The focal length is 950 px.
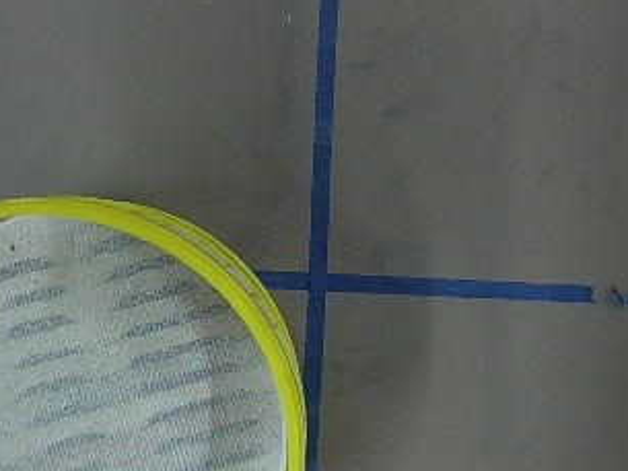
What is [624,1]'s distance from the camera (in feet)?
1.718

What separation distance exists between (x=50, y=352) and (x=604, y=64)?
32.9 cm

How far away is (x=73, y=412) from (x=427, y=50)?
0.266 m

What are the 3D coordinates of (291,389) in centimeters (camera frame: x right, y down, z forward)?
(-1.0, 6.7, 41.3)

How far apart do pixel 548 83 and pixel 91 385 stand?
290 mm

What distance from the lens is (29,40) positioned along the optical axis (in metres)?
0.528

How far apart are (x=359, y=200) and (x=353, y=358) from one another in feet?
0.289

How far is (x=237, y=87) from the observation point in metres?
0.526

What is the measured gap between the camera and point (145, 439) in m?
0.443

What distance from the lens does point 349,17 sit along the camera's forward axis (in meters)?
0.525

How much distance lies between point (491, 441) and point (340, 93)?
0.211m

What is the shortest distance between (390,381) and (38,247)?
20.3cm

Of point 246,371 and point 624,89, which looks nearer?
point 246,371

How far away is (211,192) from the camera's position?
52.7 centimetres

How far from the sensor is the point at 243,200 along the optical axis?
1.728 ft

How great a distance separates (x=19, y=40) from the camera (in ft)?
1.731

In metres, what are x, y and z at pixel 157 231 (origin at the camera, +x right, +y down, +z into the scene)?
(-0.067, -0.002, 0.410)

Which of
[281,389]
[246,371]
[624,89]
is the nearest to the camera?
[281,389]

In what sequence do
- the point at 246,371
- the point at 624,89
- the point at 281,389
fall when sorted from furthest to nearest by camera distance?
the point at 624,89, the point at 246,371, the point at 281,389

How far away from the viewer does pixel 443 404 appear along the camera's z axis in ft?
1.726

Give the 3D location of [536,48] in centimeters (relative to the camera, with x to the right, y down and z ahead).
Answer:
(12.3, -10.3, 52.4)

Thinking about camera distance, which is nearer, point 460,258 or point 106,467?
point 106,467
